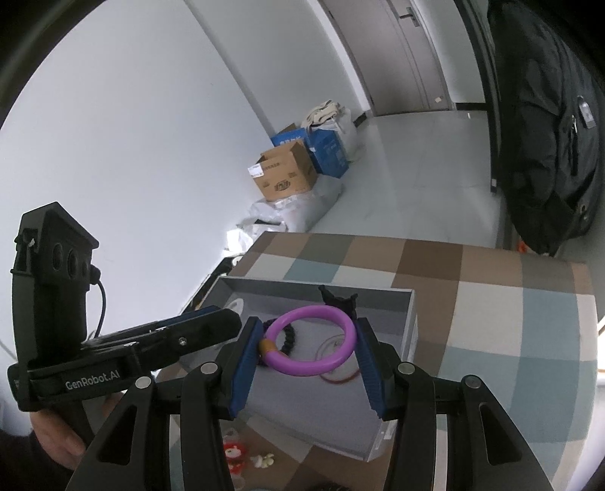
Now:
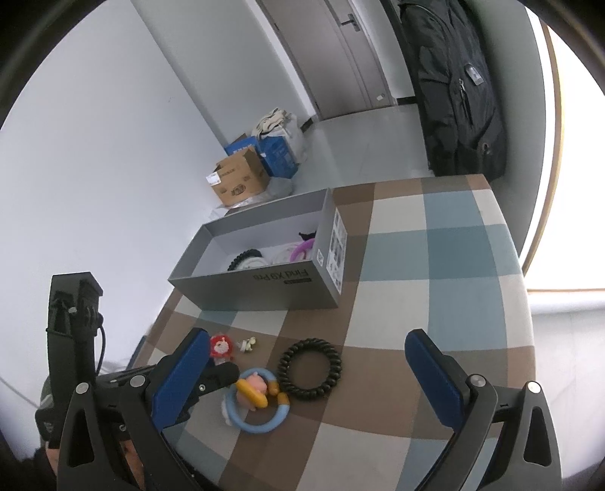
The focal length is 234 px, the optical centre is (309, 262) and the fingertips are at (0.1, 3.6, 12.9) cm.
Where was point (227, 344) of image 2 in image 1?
[239, 451]
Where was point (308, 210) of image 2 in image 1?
[380, 307]
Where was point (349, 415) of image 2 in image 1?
out of view
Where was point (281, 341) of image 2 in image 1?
[304, 472]
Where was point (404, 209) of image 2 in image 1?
[497, 309]
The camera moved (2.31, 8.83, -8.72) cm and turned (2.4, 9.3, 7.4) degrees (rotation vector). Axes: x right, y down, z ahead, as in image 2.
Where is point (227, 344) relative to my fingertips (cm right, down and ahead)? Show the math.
In image 1: (239, 451)
Lens distortion: too large to triangulate
Estimated depth ≈ 21.1 cm
Right of the camera ≈ -8.1 cm
Down from the camera ≈ 8.1 cm
From the fingertips = (right, down, depth) - fingertips = (-8.1, 8.1, 21.1) - (0.1, 3.6, 12.9) = (-8.2, 4.5, 8.2) cm
Is that point where the fingertips would close? no
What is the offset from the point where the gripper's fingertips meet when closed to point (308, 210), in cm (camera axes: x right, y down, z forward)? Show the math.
In image 1: (380, 307)
Lens distortion: small
Without the rotation = (380, 307) rotated by (-2.4, -9.3, -7.4) degrees = (346, 309)
Shift in y = 309 - 210 = 99 px
Pixels from centre = 309 - 262 = 47 px
Depth = (focal length × move down - pixels from centre × move ahead) / shift = (234 × 8.83 - 47 × (-8.72)) / 99 = (2066.22 - (-409.84)) / 99 = 2476.06 / 99 = 25.0 cm
Right of the camera = (x - centre x) × depth / focal length = (308 - 309) × 25.0 / 234 = -0.1 cm
Down from the camera = (y - centre y) × depth / focal length = (210 - 262) × 25.0 / 234 = -5.6 cm
From the fingertips = (right, down, depth) - fingertips = (-0.1, -5.6, 25.0) - (0.1, 3.6, 12.9) = (-0.2, -9.2, 12.1) cm
Is that point where the fingertips would close? no
